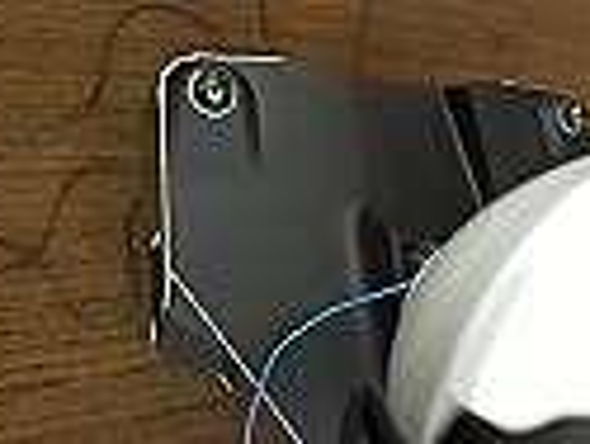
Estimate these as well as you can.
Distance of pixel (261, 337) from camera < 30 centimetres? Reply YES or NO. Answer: NO
